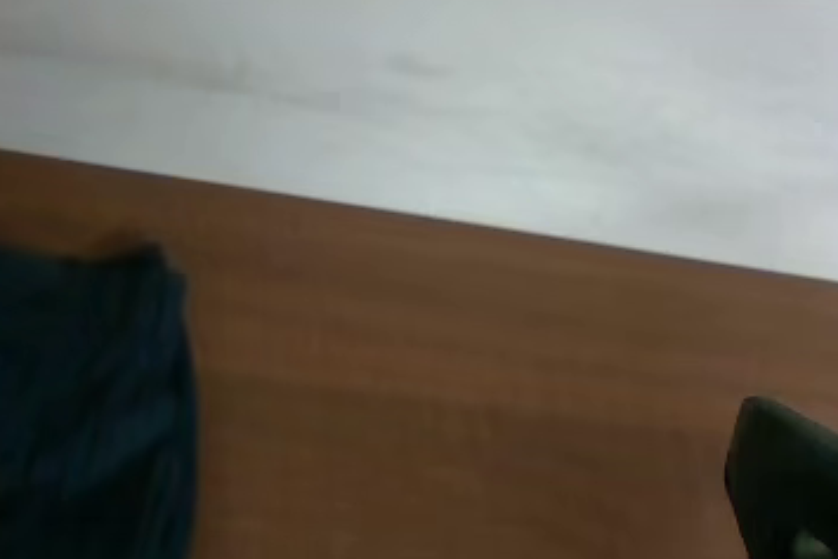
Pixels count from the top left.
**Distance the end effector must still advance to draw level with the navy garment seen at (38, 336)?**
about 12.5in

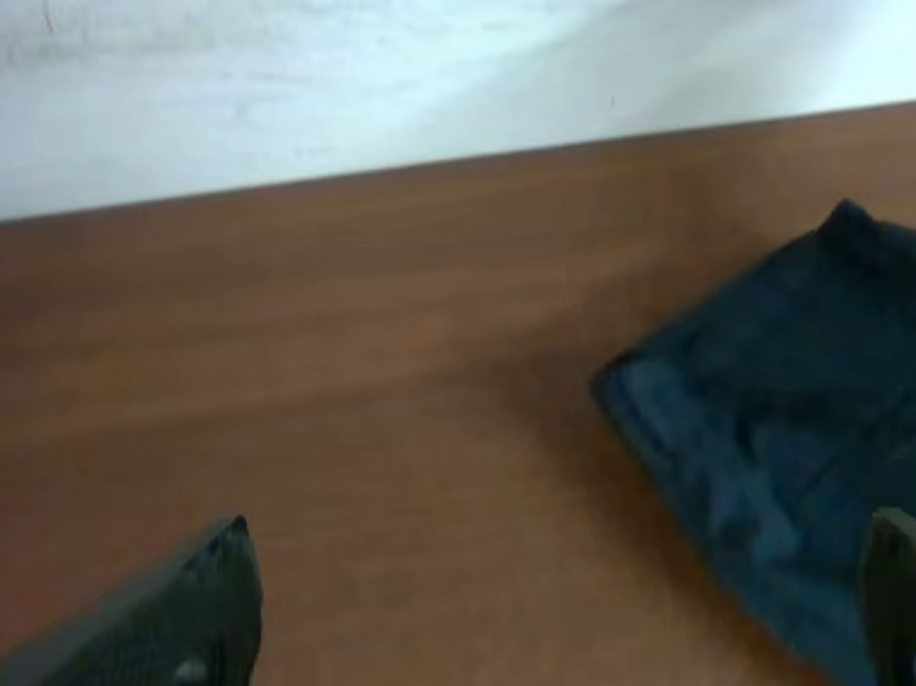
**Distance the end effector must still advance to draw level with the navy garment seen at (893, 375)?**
about 11.3in

